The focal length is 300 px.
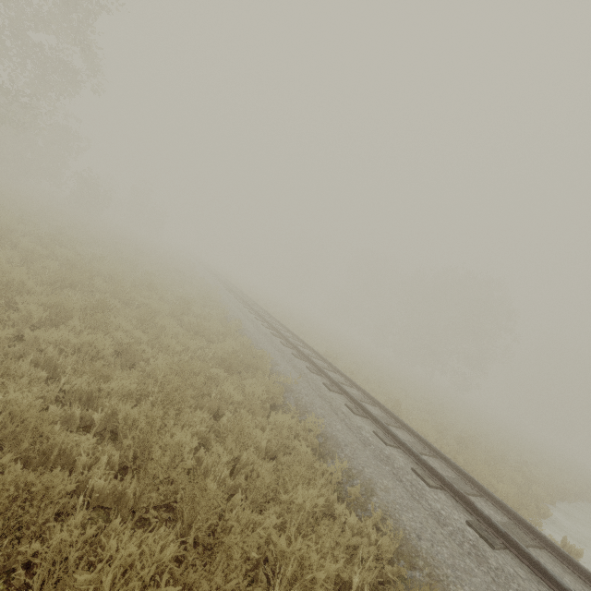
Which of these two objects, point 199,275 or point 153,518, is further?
point 199,275

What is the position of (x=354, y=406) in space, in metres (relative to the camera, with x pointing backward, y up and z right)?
(-8.31, -3.13, 1.65)

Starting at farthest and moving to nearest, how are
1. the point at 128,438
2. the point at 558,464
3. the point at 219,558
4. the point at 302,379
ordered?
the point at 558,464 → the point at 302,379 → the point at 128,438 → the point at 219,558

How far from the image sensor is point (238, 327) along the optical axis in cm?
1246

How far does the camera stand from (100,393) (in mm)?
4262

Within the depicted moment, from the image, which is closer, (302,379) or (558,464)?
(302,379)

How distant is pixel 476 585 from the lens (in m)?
3.82

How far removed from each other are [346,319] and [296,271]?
21327mm

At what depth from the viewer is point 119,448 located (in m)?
3.75

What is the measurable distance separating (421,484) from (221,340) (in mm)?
6730

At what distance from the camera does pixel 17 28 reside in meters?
13.8

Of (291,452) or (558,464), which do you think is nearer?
(291,452)

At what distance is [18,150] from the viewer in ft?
75.5

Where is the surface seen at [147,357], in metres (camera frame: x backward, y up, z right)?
(-6.20, -1.31, -3.11)

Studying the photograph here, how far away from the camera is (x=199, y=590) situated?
7.06 ft

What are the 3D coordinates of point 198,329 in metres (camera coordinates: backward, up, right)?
(-9.21, -1.05, -3.04)

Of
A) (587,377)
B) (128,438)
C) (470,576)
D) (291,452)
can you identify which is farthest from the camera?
(587,377)
